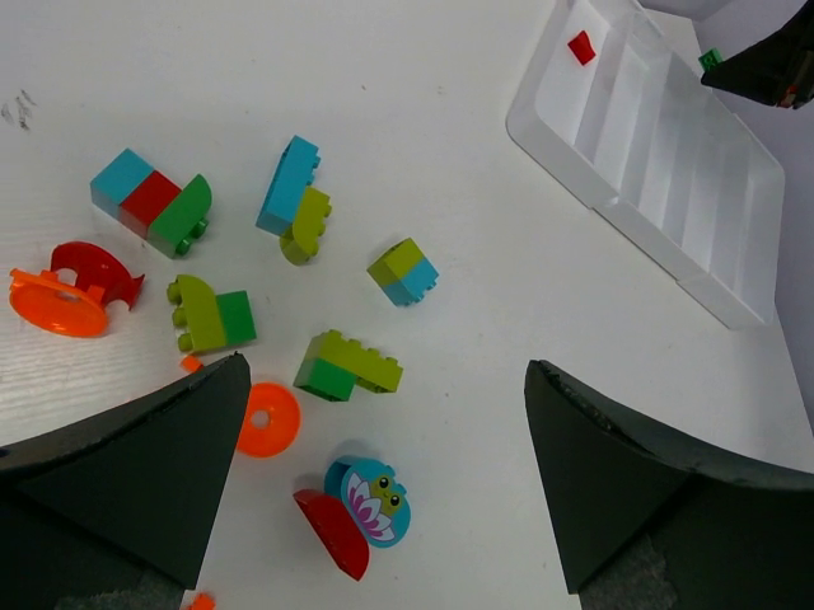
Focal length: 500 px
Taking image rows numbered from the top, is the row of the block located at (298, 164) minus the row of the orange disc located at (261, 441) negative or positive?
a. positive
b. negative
b.

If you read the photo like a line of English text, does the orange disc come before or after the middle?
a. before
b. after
a.

